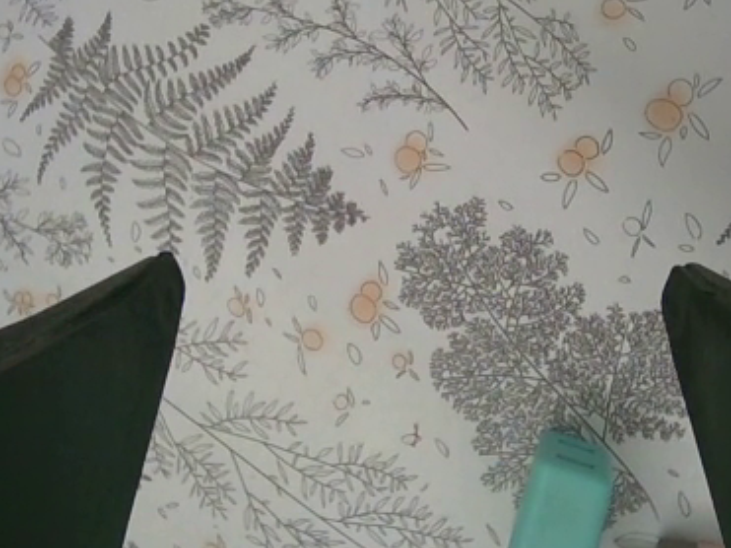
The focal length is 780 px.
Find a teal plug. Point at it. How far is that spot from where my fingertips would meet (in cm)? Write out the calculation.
Where the fingertips would meet: pixel (420, 278), depth: about 14.9 cm
Teal plug: pixel (558, 533), depth: about 24.2 cm
Forward = object depth - fingertip depth = 24.2 - 14.9 = 9.3 cm
Right of the fingertips: about 4.2 cm
Down from the fingertips: about 9.2 cm
Total distance = sqrt(forward^2 + right^2 + down^2) = sqrt(9.3^2 + 4.2^2 + 9.2^2) = 13.7 cm
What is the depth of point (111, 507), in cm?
11.8
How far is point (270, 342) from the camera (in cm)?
30.7
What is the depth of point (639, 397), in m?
0.278
